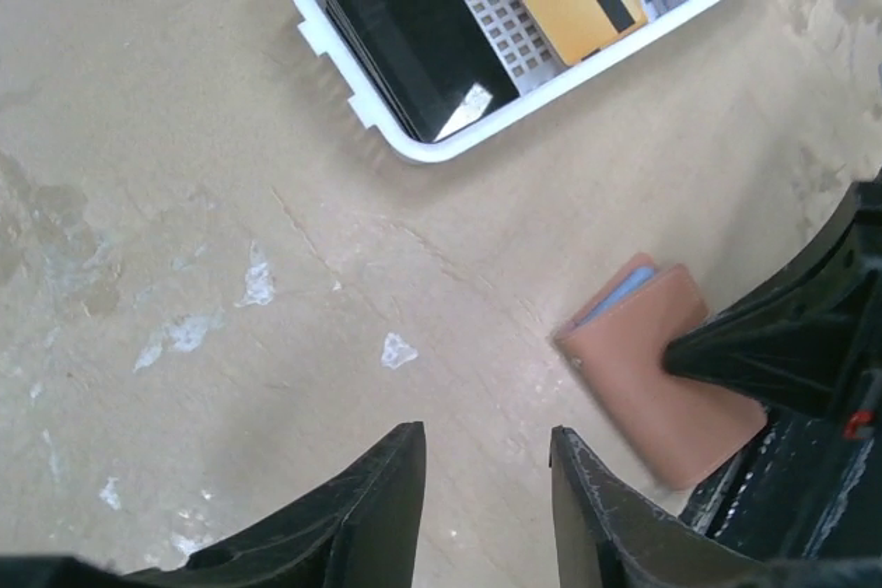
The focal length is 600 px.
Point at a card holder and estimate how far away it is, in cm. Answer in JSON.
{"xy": [688, 423], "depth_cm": 32.9}
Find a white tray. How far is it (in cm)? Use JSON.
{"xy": [543, 80], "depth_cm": 29.3}
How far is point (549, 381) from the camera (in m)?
0.31
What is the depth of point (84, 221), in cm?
25.2
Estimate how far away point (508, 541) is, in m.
0.30
